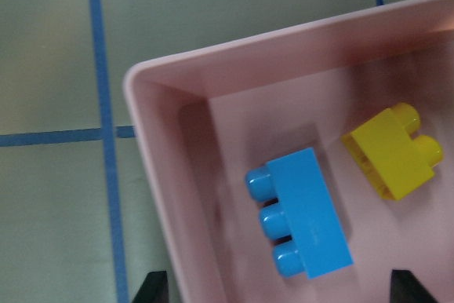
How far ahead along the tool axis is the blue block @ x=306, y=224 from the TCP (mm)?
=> 117 mm
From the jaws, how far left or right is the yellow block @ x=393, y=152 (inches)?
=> right by 4 in
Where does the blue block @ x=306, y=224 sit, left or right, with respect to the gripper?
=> right
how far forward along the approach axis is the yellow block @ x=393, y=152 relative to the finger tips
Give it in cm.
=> 13 cm
